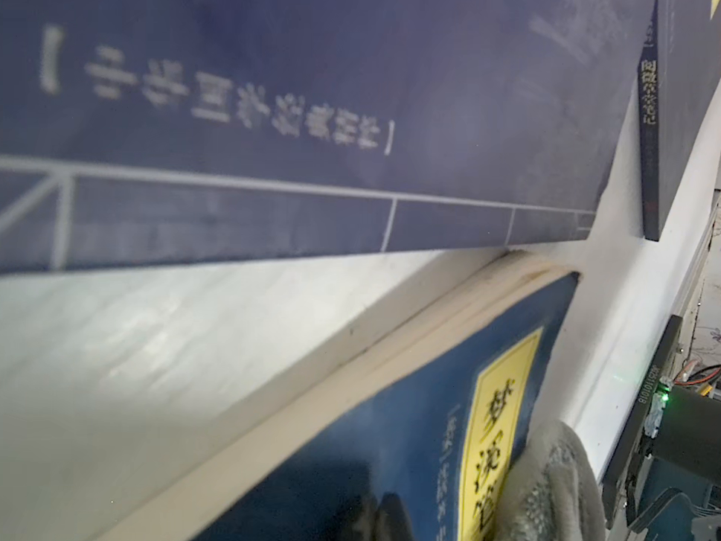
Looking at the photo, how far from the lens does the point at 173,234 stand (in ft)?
0.171

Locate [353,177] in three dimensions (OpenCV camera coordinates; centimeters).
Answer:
(-0.1, -1.2, 6.7)

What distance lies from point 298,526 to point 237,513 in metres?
0.015

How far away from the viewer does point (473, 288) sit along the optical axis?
0.367ft

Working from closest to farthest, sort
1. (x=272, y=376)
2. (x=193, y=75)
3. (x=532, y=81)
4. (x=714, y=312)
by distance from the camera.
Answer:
(x=193, y=75), (x=272, y=376), (x=532, y=81), (x=714, y=312)

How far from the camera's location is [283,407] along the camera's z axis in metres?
0.080

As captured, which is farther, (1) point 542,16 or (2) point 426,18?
(1) point 542,16

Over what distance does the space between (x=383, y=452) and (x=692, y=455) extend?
438mm

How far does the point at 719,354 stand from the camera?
755 millimetres

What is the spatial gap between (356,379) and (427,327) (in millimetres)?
21

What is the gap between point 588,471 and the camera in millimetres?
192

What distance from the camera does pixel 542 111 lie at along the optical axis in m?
0.104

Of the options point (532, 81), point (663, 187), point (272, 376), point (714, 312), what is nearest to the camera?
point (272, 376)

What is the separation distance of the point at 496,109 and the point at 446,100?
17mm

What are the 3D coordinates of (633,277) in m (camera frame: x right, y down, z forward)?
(0.164, 0.004, 0.293)

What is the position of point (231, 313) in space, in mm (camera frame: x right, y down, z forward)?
(-16, 5, 63)

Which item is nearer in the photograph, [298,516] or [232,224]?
[232,224]

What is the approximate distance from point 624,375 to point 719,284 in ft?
1.566

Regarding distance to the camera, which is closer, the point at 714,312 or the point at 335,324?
the point at 335,324

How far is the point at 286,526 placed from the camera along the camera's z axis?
0.082 m

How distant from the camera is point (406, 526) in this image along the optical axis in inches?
3.34

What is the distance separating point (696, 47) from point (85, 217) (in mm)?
290

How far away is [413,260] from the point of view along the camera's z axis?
0.090 metres
